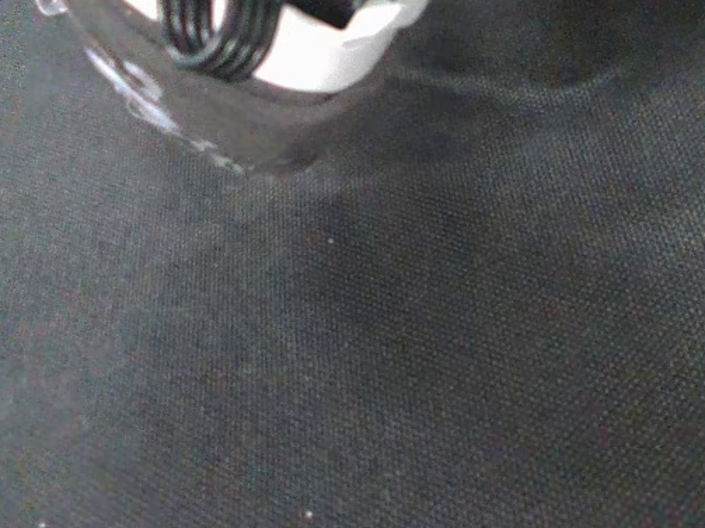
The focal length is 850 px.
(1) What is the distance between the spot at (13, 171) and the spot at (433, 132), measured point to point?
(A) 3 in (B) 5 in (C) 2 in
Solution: A
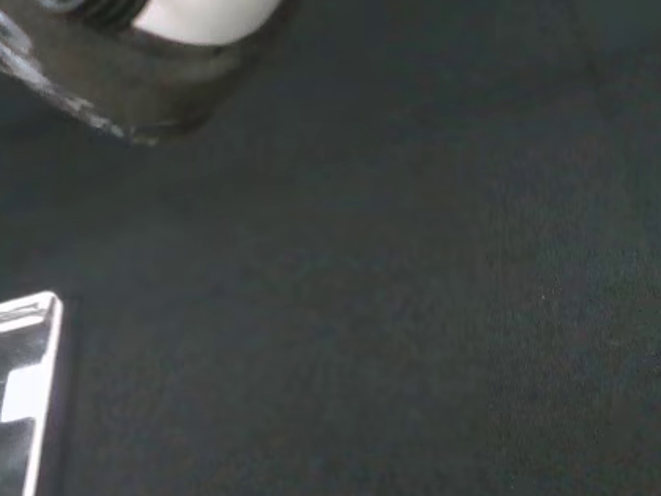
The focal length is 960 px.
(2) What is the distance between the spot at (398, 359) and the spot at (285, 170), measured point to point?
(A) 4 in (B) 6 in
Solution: A
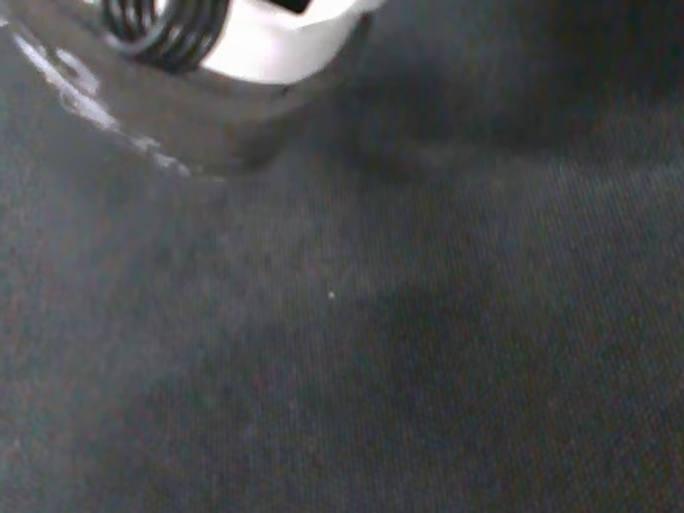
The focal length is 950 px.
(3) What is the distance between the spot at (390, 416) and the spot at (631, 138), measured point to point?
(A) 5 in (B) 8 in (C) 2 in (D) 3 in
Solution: C
